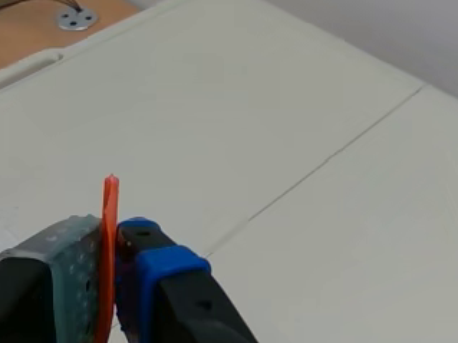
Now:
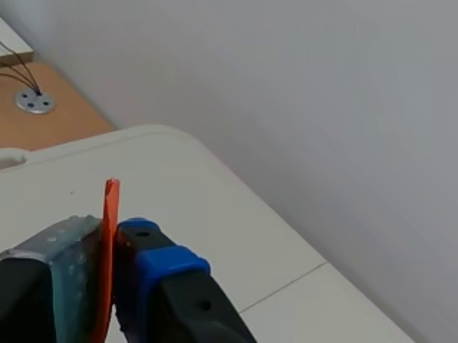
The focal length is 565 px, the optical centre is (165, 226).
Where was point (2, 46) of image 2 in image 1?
out of view
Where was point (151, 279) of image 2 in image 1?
on the gripper
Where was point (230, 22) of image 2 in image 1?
out of view
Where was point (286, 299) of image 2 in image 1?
[381, 135]
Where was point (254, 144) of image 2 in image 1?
out of view
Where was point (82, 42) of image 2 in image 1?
out of view
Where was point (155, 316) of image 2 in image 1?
on the gripper
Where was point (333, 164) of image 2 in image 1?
out of view
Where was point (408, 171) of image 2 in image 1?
out of view
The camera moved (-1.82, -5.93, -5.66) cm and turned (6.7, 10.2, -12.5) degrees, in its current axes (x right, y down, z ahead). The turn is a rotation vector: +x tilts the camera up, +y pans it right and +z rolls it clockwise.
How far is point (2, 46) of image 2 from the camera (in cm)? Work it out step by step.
In image 1: out of view, so can't triangulate
Depth ≈ 109.1 cm
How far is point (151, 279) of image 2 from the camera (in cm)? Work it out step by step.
In image 1: it moves with the camera, so can't triangulate
Depth ≈ 9.9 cm
